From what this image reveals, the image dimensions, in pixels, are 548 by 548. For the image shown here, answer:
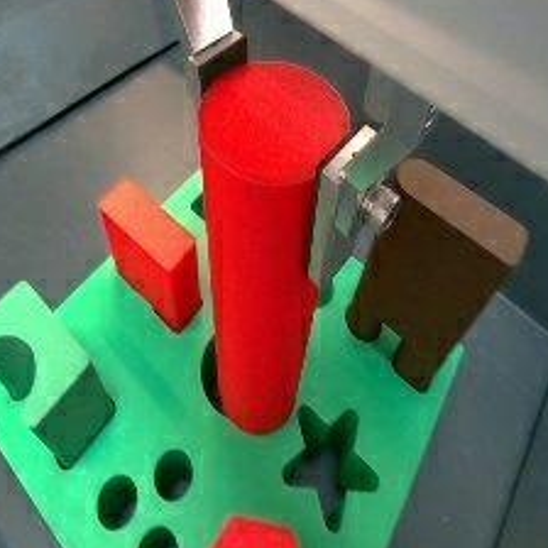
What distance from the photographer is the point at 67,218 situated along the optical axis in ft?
1.151

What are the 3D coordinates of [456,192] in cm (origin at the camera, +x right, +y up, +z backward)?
(8.9, 3.0, -19.2)

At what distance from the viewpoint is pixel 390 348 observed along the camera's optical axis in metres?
0.266

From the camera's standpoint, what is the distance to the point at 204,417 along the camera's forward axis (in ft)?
0.755

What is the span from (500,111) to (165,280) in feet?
0.613

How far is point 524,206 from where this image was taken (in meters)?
0.328

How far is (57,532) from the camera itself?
0.633 ft

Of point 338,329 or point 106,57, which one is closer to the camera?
point 338,329

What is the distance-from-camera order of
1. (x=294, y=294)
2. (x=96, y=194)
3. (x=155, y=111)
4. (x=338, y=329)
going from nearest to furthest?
(x=294, y=294) → (x=338, y=329) → (x=96, y=194) → (x=155, y=111)

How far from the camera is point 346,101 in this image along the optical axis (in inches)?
15.93

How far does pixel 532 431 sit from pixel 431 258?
7.35 inches

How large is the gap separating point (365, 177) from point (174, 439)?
172mm

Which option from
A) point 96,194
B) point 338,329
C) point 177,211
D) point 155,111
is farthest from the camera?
point 155,111

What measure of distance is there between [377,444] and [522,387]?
0.536 ft

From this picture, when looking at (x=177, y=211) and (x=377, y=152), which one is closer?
(x=377, y=152)

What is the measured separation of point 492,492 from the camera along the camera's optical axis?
27.8cm

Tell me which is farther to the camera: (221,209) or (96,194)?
(96,194)

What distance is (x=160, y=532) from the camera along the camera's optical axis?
20.7cm

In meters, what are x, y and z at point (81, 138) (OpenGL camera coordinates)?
(-0.208, 0.110, -0.401)

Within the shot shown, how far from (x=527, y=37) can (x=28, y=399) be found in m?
0.206

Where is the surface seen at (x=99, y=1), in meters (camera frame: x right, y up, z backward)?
(-0.205, 0.240, -0.436)

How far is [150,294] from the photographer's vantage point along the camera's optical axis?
250mm

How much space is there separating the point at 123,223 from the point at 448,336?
194 mm
